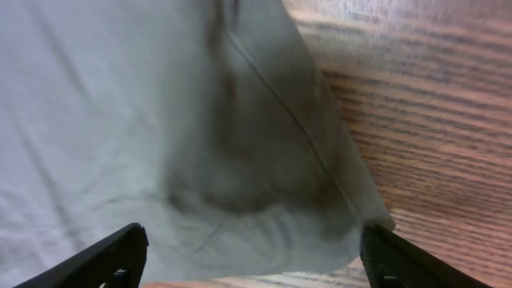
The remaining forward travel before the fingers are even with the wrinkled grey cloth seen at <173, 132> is 4.3 centimetres.
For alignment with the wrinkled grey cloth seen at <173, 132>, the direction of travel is left.
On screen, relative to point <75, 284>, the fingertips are higher.
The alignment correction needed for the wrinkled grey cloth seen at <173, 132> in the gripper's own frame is 3.9 centimetres to the left and 2.4 centimetres up.
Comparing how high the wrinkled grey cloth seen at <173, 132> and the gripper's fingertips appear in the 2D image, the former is higher.
